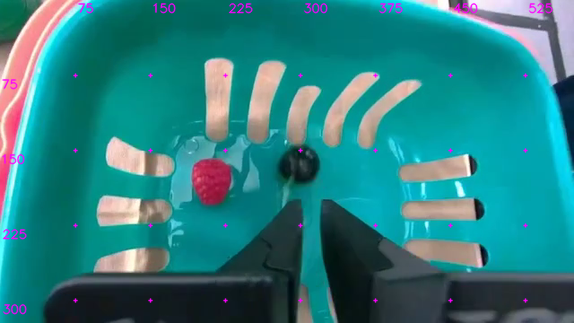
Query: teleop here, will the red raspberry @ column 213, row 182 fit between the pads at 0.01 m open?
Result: no
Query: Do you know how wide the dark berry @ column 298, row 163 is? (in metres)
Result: approximately 0.027 m
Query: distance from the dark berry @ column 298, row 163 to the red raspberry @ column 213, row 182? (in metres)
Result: approximately 0.057 m
